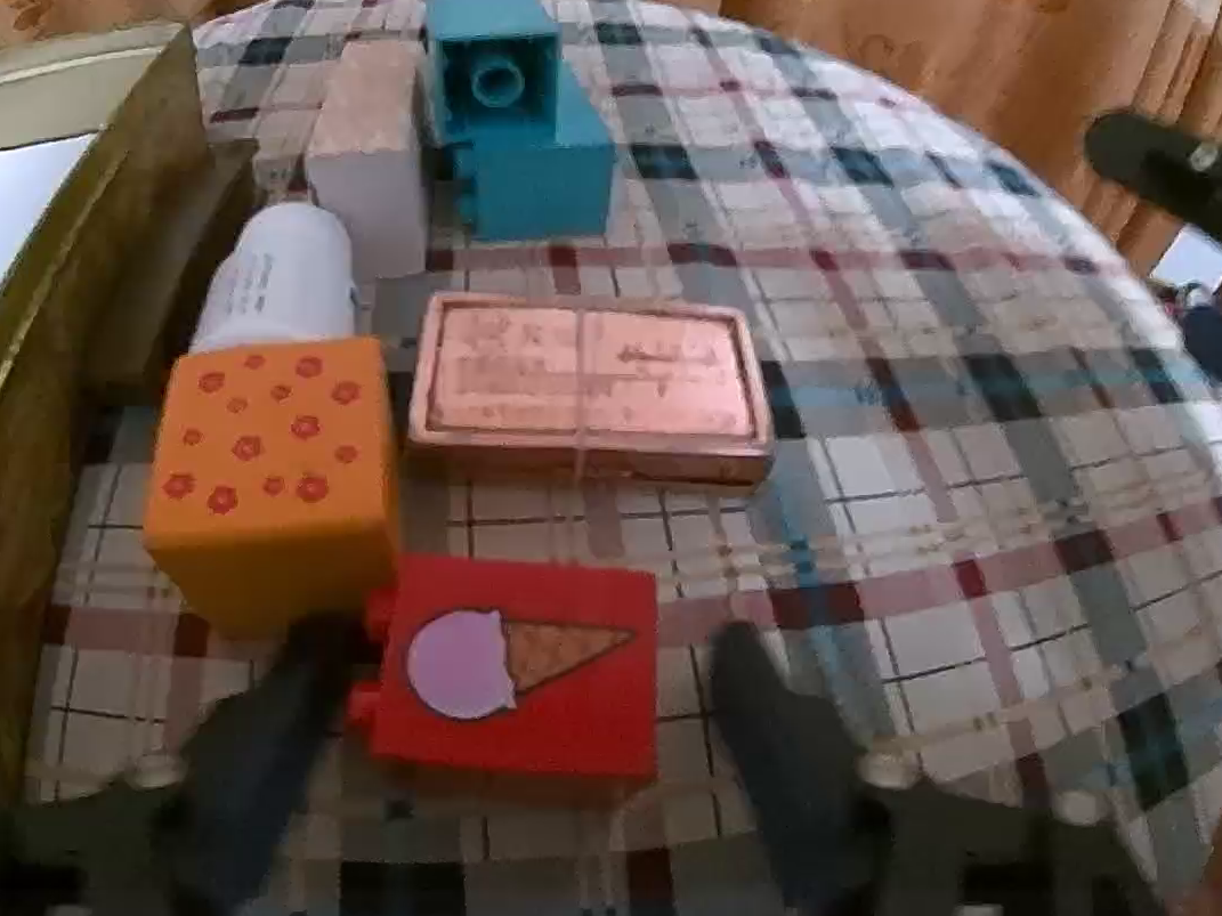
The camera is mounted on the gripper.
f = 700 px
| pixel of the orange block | column 272, row 462 |
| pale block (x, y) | column 367, row 156 |
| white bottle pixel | column 281, row 280 |
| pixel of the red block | column 516, row 681 |
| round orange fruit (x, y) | No round orange fruit visible |
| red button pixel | Not in frame |
